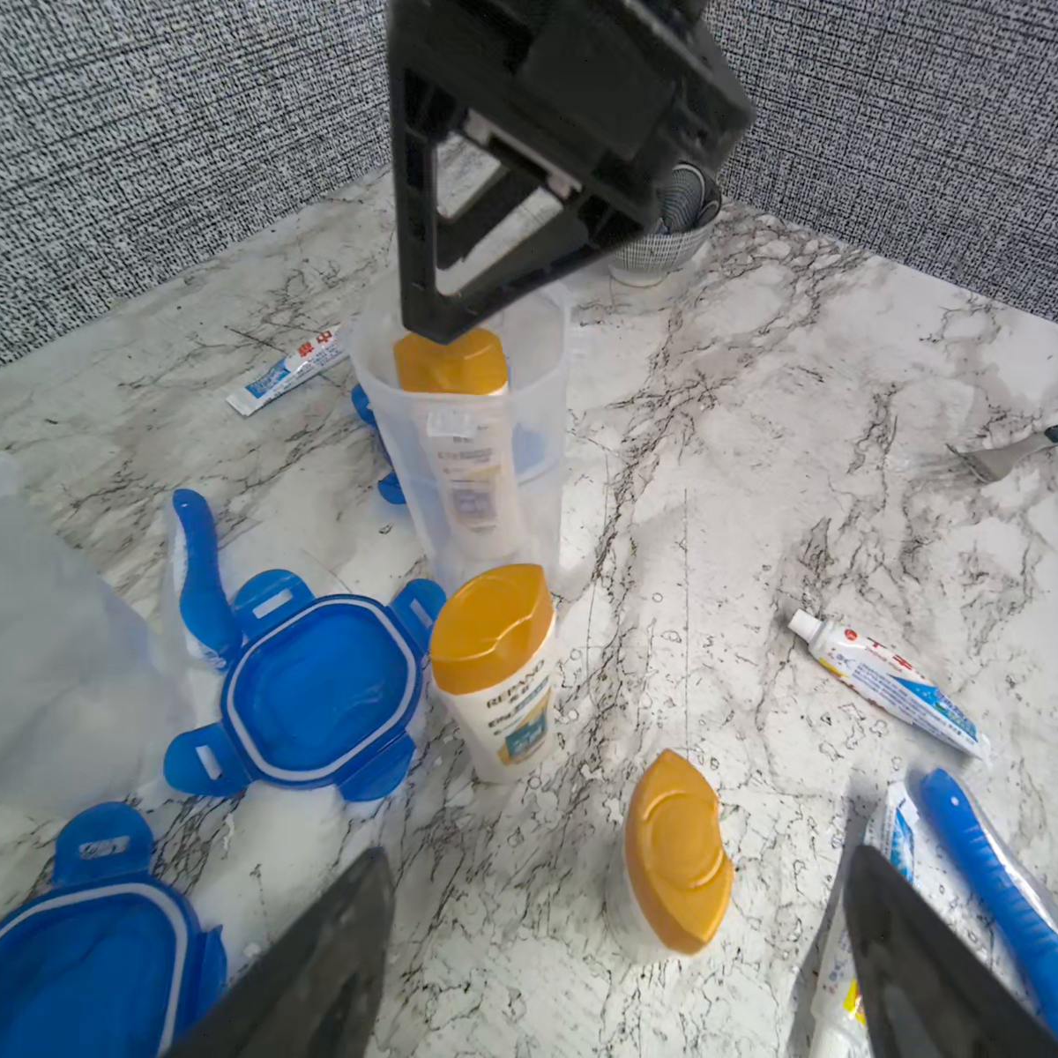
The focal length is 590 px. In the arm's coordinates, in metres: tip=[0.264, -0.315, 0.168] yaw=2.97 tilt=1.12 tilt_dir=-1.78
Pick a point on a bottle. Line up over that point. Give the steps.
Bottle: at (490, 648)
Where the gripper would land: (574, 954)
Offset right in the image ~ -0.028 m
Offset up in the image ~ 0.059 m
Image right, in the arm's axes = (cos(yaw), sin(yaw)) = (cos(2.97), sin(2.97)) = (-0.985, 0.171)
Image up, in the arm's axes = (-sin(yaw), cos(yaw)) = (-0.171, -0.985)
Move = offset right * image right + offset up * image up = -0.028 * (-0.985, 0.171) + 0.059 * (-0.171, -0.985) = (0.017, -0.063) m
Goal = tip + move = (0.264, -0.315) + (0.017, -0.063) = (0.281, -0.378) m
Length of the move = sqrt(0.017**2 + (-0.063)**2) = 0.065 m
Lined up before the move (within 0.02 m)? 0.065 >= 0.02, so no
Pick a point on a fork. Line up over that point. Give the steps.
Fork: at (989, 465)
Where the gripper would land: (574, 954)
Offset right in the image ~ 0.259 m
Offset up in the image ~ 0.246 m
Image right, in the arm's axes = (cos(yaw), sin(yaw)) = (cos(2.97), sin(2.97)) = (-0.985, 0.171)
Image up, in the arm's axes = (-sin(yaw), cos(yaw)) = (-0.171, -0.985)
Move = offset right * image right + offset up * image up = 0.259 * (-0.985, 0.171) + 0.246 * (-0.171, -0.985) = (-0.297, -0.198) m
Goal = tip + move = (0.264, -0.315) + (-0.297, -0.198) = (-0.033, -0.513) m
Length of the move = sqrt((-0.297)**2 + (-0.198)**2) = 0.357 m
Lined up before the move (within 0.02 m)? 0.357 >= 0.02, so no
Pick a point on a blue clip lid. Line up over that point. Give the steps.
Blue clip lid: at (96, 972)
Where the gripper would land: (574, 954)
Offset right in the image ~ -0.168 m
Offset up in the image ~ -0.005 m
Image right, in the arm's axes = (cos(yaw), sin(yaw)) = (cos(2.97), sin(2.97)) = (-0.985, 0.171)
Image up, in the arm's axes = (-sin(yaw), cos(yaw)) = (-0.171, -0.985)
Move = offset right * image right + offset up * image up = -0.168 * (-0.985, 0.171) + (-0.005) * (-0.171, -0.985) = (0.166, -0.024) m
Goal = tip + move = (0.264, -0.315) + (0.166, -0.024) = (0.430, -0.339) m
Length of the move = sqrt(0.166**2 + (-0.024)**2) = 0.168 m
Lined up before the move (within 0.02 m)? 0.168 >= 0.02, so no
